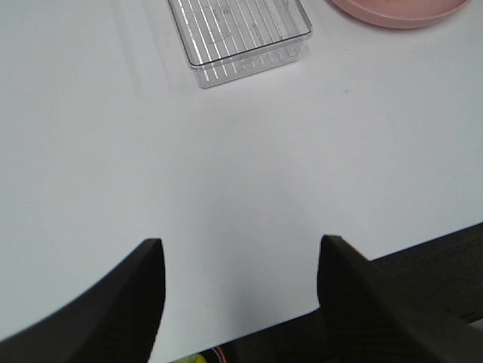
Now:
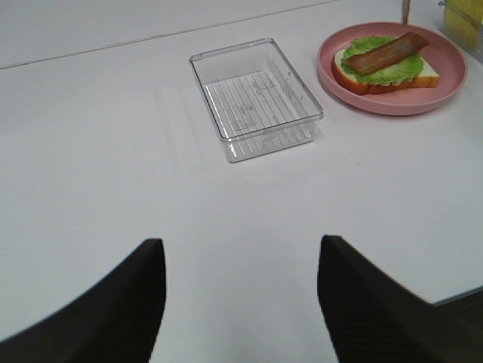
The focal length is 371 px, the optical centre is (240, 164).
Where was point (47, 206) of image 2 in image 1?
out of view
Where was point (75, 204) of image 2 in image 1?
[24, 139]
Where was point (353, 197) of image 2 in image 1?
[337, 134]
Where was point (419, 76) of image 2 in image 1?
out of view
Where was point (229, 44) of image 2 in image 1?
out of view
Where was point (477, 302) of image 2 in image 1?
[447, 247]
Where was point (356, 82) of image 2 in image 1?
out of view
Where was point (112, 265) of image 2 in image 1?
[76, 212]
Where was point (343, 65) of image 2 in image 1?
out of view
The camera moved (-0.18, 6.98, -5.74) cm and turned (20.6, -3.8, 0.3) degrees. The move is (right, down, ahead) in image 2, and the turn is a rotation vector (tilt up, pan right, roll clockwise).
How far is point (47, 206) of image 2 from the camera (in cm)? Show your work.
Same point in image 1: out of view, so can't triangulate
Depth by eye ~ 44.6 cm
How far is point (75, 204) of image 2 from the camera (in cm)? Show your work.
Same point in image 1: (24, 139)
Lens distortion: small
With the camera's turn undone = (24, 139) rotated by (-20.6, 3.8, -0.3) degrees = (48, 275)
Disparity in y = 275 - 204 = 71 px
Pixels from centre = 275 - 164 = 111 px
Depth = (focal length * move down - pixels from centre * move ahead) / disparity = (371 * 6.98 - 111 * (-5.74)) / 71 = (2589.58 - (-637.14)) / 71 = 3226.72 / 71 = 45.4 cm
